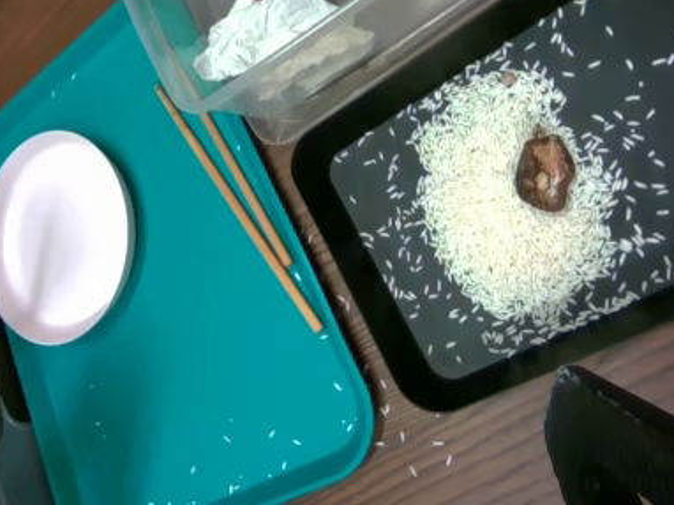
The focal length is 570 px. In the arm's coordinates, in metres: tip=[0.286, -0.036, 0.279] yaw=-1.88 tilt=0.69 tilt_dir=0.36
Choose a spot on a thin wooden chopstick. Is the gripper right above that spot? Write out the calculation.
Thin wooden chopstick: at (313, 322)
Going straight down, the gripper lands at: (484, 282)
Gap right in the picture ~ -0.112 m
Gap up in the picture ~ -0.031 m
Picture right, in the arm's axes = (cos(yaw), sin(yaw)) = (cos(-1.88), sin(-1.88)) = (-0.304, -0.953)
Picture up, in the arm's axes = (-sin(yaw), cos(yaw)) = (0.953, -0.304)
Move = gap right * picture right + gap up * picture up = -0.112 * (-0.304, -0.953) + (-0.031) * (0.953, -0.304) = (0.005, 0.116) m
New position = tip + move = (0.286, -0.036) + (0.005, 0.116) = (0.291, 0.080) m
Distance to move = sqrt(0.005**2 + 0.116**2) = 0.116 m
Lined up (within 0.02 m)? 0.116 >= 0.02, so no
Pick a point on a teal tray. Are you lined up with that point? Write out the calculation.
Teal tray: at (198, 405)
Going straight down, the gripper lands at: (484, 282)
Gap right in the picture ~ -0.208 m
Gap up in the picture ~ -0.102 m
Picture right, in the arm's axes = (cos(yaw), sin(yaw)) = (cos(-1.88), sin(-1.88)) = (-0.304, -0.953)
Picture up, in the arm's axes = (-sin(yaw), cos(yaw)) = (0.953, -0.304)
Move = gap right * picture right + gap up * picture up = -0.208 * (-0.304, -0.953) + (-0.102) * (0.953, -0.304) = (-0.034, 0.229) m
New position = tip + move = (0.286, -0.036) + (-0.034, 0.229) = (0.252, 0.193) m
Distance to move = sqrt((-0.034)**2 + 0.229**2) = 0.232 m
Lined up (within 0.02 m)? 0.232 >= 0.02, so no
